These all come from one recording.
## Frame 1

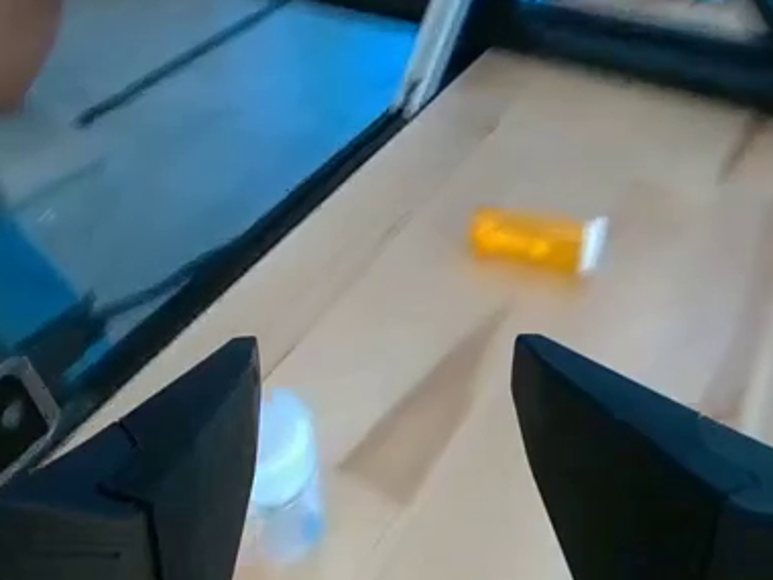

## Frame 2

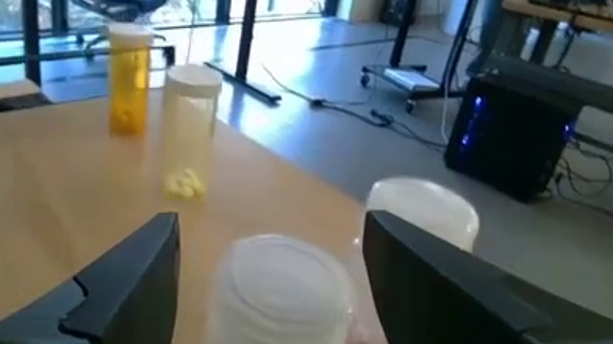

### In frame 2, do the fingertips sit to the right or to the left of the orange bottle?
right

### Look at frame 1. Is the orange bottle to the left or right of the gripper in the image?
right

